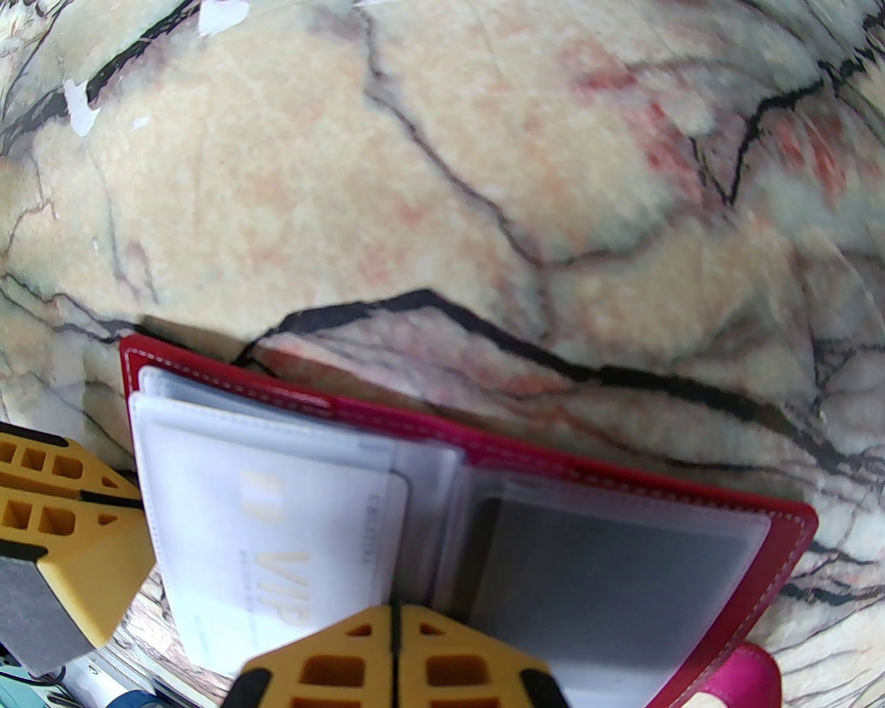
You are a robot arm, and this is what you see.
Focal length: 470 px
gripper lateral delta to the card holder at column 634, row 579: 4.0 centimeters right
